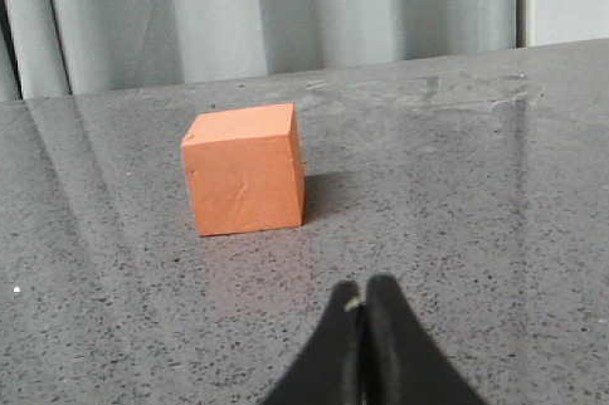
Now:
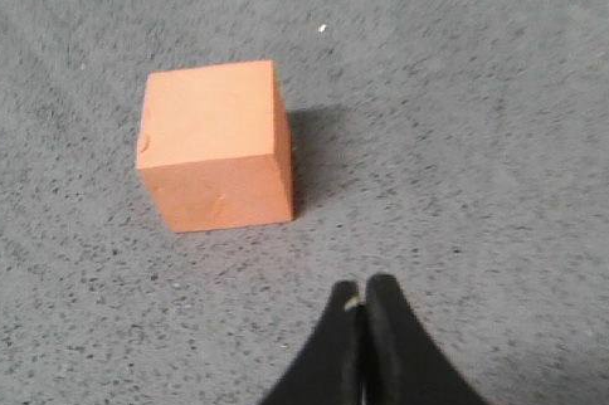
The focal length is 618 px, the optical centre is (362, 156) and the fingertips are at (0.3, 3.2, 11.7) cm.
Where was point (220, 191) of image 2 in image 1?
[243, 179]
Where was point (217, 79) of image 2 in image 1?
[250, 112]
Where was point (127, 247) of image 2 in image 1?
[157, 246]
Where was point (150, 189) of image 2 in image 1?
[187, 178]
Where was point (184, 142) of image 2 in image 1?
[220, 134]
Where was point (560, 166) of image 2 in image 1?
[532, 188]
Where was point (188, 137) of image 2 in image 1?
[223, 133]
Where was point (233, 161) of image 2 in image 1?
[256, 141]
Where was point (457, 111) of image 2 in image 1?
[445, 168]
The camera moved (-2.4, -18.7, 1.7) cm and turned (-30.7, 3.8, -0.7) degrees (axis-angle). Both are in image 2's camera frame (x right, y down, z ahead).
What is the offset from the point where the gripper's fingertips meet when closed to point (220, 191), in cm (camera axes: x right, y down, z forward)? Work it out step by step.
Same point in image 1: (243, 179)
Lens distortion: small
With the camera's turn undone = (243, 179) rotated by (30.7, -3.8, 0.7) degrees = (181, -186)
Parallax in y = -186 - 191 = -377 px
Pixels from centre = -186 - 156 = -342 px
Depth = (focal length · move down - pixels from centre · move ahead) / parallax = (618 · (-18.7) - (-342) · 1.7) / (-377) = (-11556.6 - (-581.4)) / (-377) = -10975.2 / (-377) = 29.1 cm
Right of the camera = (x - centre x) · depth / focal length = (220 - 362) · 29.1 / 618 = -6.7 cm
Down from the camera = (y - centre y) · depth / focal length = (191 - 156) · 29.1 / 618 = 1.6 cm
From the fingertips = (right, down, depth) - fingertips = (-6.7, 1.6, 29.1) - (0.3, 3.2, 11.7) = (-7.0, -1.6, 17.4) cm
Would closing now pinch that exact spot? no
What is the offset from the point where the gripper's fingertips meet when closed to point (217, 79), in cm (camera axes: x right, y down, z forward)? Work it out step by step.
Same point in image 1: (250, 112)
Lens distortion: small
With the camera's turn undone = (250, 112) rotated by (30.7, -3.8, 0.7) degrees = (180, -280)
Parallax in y = -280 - 79 = -359 px
Pixels from centre = -280 - 156 = -436 px
Depth = (focal length · move down - pixels from centre · move ahead) / parallax = (618 · (-18.7) - (-436) · 1.7) / (-359) = (-11556.6 - (-741.2)) / (-359) = -10815.4 / (-359) = 30.1 cm
Right of the camera = (x - centre x) · depth / focal length = (217 - 362) · 30.1 / 618 = -7.1 cm
Down from the camera = (y - centre y) · depth / focal length = (79 - 156) · 30.1 / 618 = -3.8 cm
From the fingertips = (right, down, depth) - fingertips = (-7.1, -3.8, 30.1) - (0.3, 3.2, 11.7) = (-7.4, -7.0, 18.4) cm
Would closing now pinch that exact spot? no
